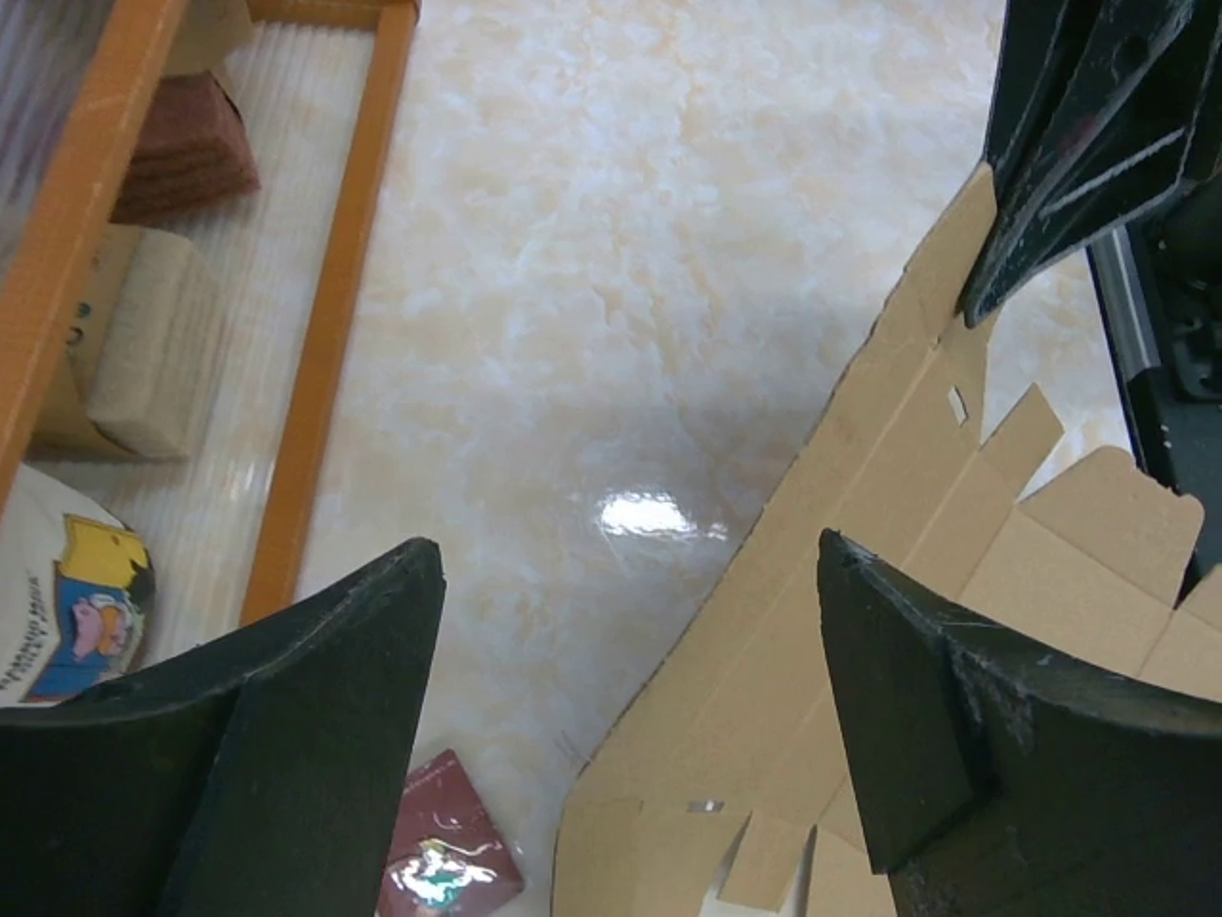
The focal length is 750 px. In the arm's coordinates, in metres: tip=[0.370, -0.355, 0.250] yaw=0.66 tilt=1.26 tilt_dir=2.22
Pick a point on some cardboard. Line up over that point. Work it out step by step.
Cardboard: pixel (905, 476)
Where the gripper would land: (617, 679)
Error right in the image ≈ 0.104 m
Error up in the image ≈ 0.059 m
Image right, in the arm's axes = (cos(yaw), sin(yaw)) = (cos(0.66), sin(0.66)) = (0.790, 0.613)
Image up, in the arm's axes = (-sin(yaw), cos(yaw)) = (-0.613, 0.790)
Move = error right × image right + error up × image up = 0.104 × (0.790, 0.613) + 0.059 × (-0.613, 0.790) = (0.046, 0.110) m
Goal = tip + move = (0.370, -0.355) + (0.046, 0.110) = (0.416, -0.245) m
Length of the move = √(0.046² + 0.110²) = 0.119 m
Lined up to begin with (within 0.02 m)? 0.119 ≥ 0.02, so no
